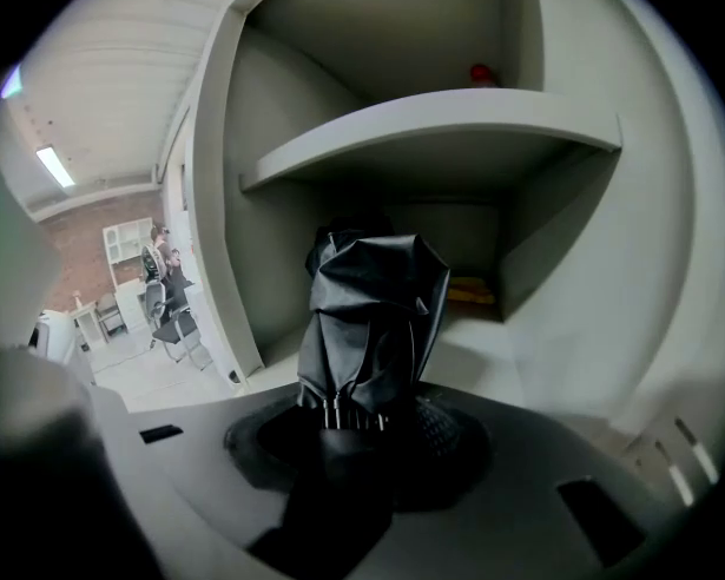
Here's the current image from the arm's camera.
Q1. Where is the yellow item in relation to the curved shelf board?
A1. Under it, towards the back

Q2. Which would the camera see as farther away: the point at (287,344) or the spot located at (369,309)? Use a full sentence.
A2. Of the point at (287,344) and the spot located at (369,309), the one farther from the camera is the point at (287,344).

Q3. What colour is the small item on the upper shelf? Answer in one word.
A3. Red

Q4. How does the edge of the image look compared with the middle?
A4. Dark and curved, like a fisheye view

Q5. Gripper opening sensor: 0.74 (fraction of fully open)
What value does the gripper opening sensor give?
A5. The gripper opening sensor reads 0.74 of fully open.

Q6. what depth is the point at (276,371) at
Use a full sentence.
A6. In camera coordinates, the point at (276,371) has a depth of 171 millimetres.

